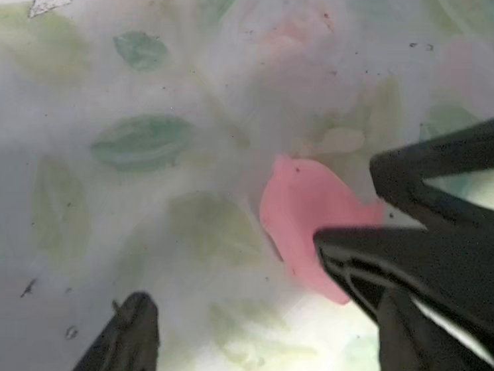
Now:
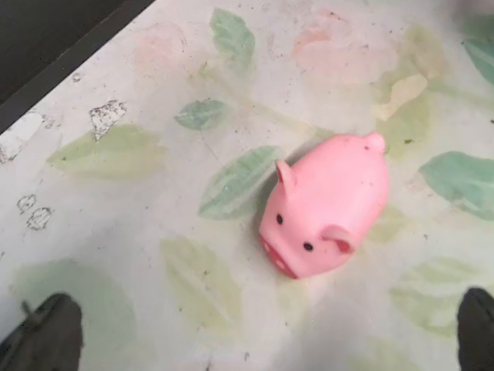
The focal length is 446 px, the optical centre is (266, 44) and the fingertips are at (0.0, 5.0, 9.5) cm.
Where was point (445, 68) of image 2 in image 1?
[388, 139]
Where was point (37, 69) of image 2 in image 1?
out of view
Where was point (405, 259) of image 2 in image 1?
[238, 287]
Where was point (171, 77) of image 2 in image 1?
out of view
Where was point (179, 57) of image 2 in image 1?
out of view
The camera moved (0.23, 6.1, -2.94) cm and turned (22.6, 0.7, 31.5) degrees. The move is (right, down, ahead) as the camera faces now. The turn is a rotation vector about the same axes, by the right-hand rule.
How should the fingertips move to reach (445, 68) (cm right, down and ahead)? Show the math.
Same point in image 1: (388, 139)
Lens distortion: small
With the camera's turn undone = (388, 139) rotated by (-22.6, -0.7, -31.5) degrees = (487, 245)
Shift in y = 245 - 68 = 177 px
Pixels from centre = 245 - 44 = 201 px
Depth = (focal length * move down - pixels from centre * move ahead) / shift = (446 * 6.1 - 201 * (-2.94)) / 177 = (2720.6 - (-590.94)) / 177 = 3311.54 / 177 = 18.7 cm
Right of the camera = (x - centre x) * depth / focal length = (445 - 266) * 18.7 / 446 = 7.5 cm
Down from the camera = (y - centre y) * depth / focal length = (68 - 44) * 18.7 / 446 = 1.0 cm
From the fingertips = (right, down, depth) - fingertips = (7.5, 1.0, 18.7) - (0.0, 5.0, 9.5) = (7.5, -4.0, 9.2) cm
Would the fingertips close on that exact spot? no
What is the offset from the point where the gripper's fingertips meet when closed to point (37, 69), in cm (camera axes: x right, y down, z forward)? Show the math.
Same point in image 1: out of view, so can't triangulate
Depth: about 17.9 cm
Right of the camera = (x - centre x) * depth / focal length = (37 - 266) * 17.9 / 446 = -9.2 cm
Down from the camera = (y - centre y) * depth / focal length = (69 - 44) * 17.9 / 446 = 1.0 cm
From the fingertips = (right, down, depth) - fingertips = (-9.2, 1.0, 17.9) - (0.0, 5.0, 9.5) = (-9.2, -4.0, 8.4) cm
Would the fingertips close on that exact spot? no
